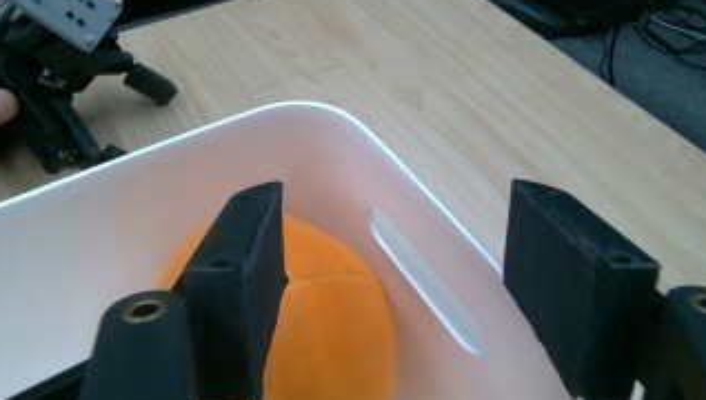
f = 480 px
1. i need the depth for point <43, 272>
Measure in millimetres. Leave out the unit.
208
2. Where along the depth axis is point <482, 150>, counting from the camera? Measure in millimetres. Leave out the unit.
410
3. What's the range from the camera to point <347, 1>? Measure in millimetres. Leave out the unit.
538
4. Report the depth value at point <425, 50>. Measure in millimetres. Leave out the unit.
490
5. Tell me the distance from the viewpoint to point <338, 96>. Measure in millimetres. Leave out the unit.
444
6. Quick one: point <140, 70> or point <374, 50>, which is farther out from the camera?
point <374, 50>
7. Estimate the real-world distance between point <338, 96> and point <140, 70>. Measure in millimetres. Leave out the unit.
171
